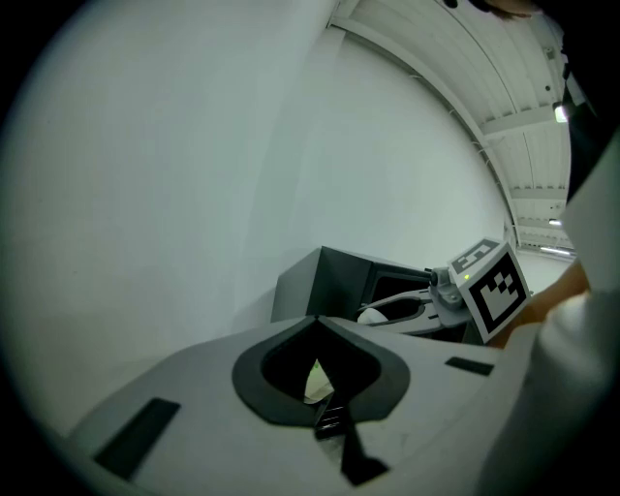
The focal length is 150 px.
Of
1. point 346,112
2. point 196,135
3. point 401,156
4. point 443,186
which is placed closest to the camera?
point 196,135

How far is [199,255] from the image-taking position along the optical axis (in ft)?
1.433

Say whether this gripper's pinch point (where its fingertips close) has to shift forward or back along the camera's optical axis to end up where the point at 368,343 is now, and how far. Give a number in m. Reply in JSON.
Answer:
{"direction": "back", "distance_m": 0.046}

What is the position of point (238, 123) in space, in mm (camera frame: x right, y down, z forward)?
(-265, -441, 398)

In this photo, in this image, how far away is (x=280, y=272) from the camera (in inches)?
24.87

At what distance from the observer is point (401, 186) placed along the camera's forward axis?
0.757 m

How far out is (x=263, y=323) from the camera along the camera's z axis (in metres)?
0.562

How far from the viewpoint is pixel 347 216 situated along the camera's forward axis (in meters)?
0.683

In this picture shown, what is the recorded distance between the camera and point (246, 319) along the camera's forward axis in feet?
1.768

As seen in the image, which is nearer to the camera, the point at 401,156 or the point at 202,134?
the point at 202,134

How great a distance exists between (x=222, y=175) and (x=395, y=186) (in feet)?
2.805

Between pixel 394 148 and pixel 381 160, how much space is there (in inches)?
6.37

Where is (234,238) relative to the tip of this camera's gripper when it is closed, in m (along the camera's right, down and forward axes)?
(-0.278, -0.080, 0.361)

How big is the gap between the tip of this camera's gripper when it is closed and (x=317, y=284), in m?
0.527

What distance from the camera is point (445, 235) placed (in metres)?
0.941

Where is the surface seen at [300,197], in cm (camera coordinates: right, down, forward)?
(-5.2, -21.3, 61.0)

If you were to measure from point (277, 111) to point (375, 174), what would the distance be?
21.96 inches

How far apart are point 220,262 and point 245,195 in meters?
0.251

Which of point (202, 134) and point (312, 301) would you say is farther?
point (312, 301)

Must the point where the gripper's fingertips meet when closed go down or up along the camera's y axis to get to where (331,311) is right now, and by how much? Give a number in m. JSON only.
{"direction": "down", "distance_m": 0.164}

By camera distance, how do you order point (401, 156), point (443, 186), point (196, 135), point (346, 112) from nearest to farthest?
1. point (196, 135)
2. point (346, 112)
3. point (401, 156)
4. point (443, 186)

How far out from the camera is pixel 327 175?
0.631m

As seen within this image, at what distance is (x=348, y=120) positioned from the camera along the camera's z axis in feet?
2.032

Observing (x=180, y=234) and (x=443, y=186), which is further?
(x=443, y=186)

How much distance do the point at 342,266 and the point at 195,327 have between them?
628 mm

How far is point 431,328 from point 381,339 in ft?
0.286

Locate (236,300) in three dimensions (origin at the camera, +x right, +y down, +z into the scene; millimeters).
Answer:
(-300, 215, 520)
